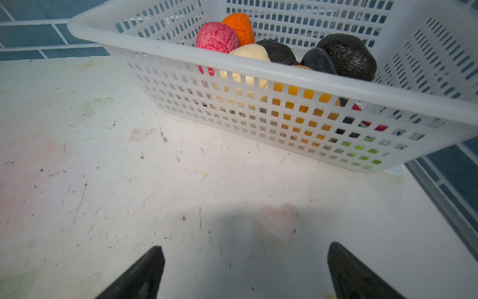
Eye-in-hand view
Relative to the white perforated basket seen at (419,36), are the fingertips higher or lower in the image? lower
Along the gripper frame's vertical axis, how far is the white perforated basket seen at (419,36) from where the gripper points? 11.8 cm up
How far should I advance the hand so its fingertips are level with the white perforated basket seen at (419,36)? 18.4 cm
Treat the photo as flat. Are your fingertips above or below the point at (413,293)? above
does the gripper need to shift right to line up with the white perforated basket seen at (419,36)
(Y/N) Y
